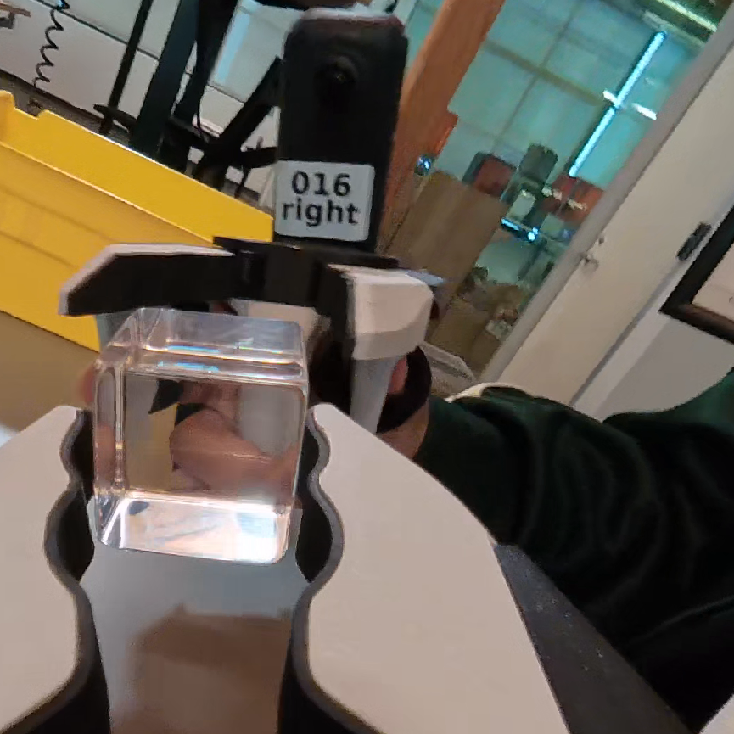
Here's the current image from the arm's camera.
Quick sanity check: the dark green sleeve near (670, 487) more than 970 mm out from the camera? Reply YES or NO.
NO

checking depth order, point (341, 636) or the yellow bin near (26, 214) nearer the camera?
point (341, 636)

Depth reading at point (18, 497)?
around 89 mm

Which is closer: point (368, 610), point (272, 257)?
point (368, 610)

